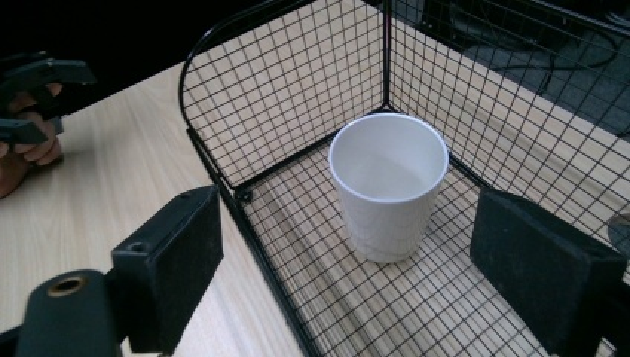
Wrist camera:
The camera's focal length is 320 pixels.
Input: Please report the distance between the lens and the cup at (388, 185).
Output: It's roughly 268 mm from the lens.
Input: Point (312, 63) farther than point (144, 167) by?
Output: My estimate is 66 mm.
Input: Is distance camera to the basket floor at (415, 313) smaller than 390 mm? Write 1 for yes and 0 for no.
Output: 1
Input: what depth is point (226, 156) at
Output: 376 mm from the camera.
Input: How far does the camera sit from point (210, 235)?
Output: 83 mm, roughly.
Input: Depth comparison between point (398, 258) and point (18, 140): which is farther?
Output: My answer is point (18, 140).
